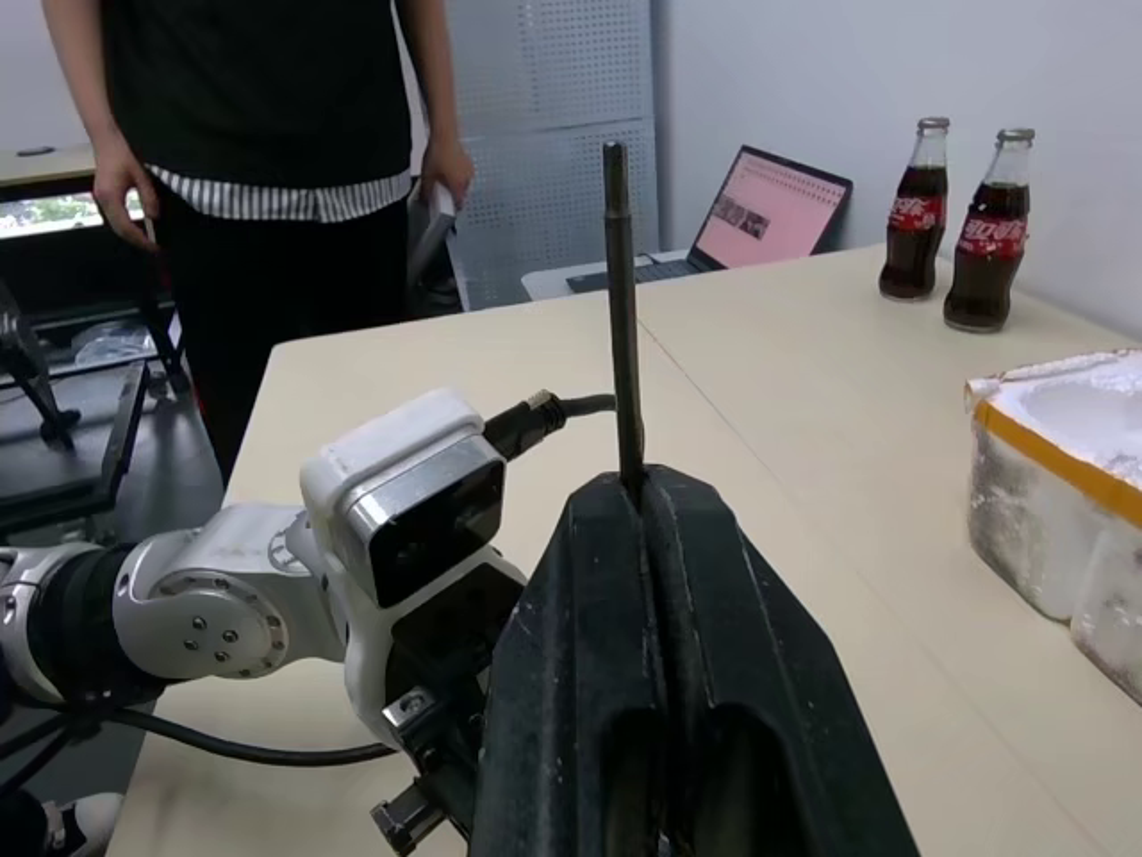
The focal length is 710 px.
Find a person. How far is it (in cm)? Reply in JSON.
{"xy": [266, 159], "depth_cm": 88.7}
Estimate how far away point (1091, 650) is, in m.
0.338
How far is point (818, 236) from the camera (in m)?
0.979
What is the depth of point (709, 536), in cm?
7.5
